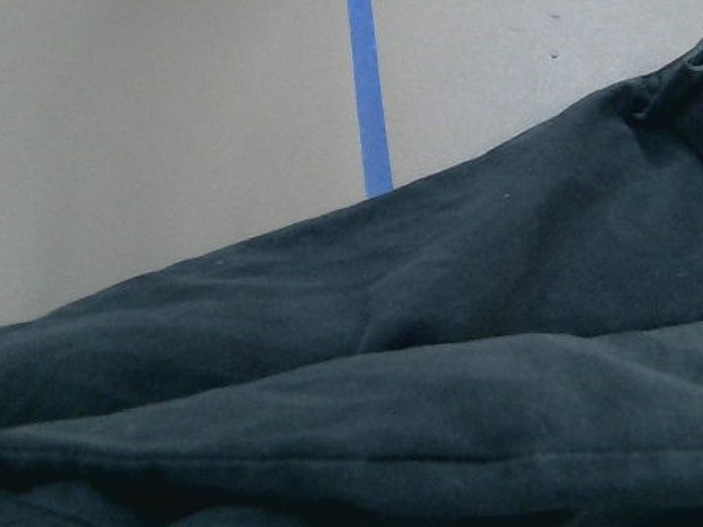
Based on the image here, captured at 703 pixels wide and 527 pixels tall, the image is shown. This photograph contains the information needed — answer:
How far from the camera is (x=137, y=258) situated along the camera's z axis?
263mm

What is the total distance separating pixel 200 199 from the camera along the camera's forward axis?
272mm

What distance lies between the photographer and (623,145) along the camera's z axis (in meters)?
0.246

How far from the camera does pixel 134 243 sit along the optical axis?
0.875 ft

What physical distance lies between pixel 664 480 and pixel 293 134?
0.187 meters

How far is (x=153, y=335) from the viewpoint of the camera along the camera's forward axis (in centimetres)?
22.1

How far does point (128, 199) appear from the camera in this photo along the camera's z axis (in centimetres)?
27.6

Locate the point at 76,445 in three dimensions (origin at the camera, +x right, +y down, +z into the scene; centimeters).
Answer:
(-6.0, 4.0, 16.5)

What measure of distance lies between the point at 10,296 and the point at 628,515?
21.2 centimetres

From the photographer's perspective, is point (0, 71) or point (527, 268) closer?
point (527, 268)

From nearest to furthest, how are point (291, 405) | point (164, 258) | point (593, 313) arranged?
point (291, 405) → point (593, 313) → point (164, 258)

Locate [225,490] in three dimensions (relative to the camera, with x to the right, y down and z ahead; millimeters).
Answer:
(-26, 48, 156)

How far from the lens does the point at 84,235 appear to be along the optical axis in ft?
0.889

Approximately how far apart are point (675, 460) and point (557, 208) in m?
0.107

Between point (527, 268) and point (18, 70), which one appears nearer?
point (527, 268)

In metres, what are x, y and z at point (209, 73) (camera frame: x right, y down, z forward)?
(-0.058, -0.078, 0.300)

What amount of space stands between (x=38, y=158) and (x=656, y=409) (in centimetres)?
24.4

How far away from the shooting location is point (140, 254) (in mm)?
264

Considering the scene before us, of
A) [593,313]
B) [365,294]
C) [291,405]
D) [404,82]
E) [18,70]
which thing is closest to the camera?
[291,405]

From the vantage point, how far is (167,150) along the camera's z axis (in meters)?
0.284

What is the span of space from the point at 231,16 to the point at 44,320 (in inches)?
5.88

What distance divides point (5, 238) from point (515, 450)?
21.1 cm

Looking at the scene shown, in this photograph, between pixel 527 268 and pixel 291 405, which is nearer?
pixel 291 405
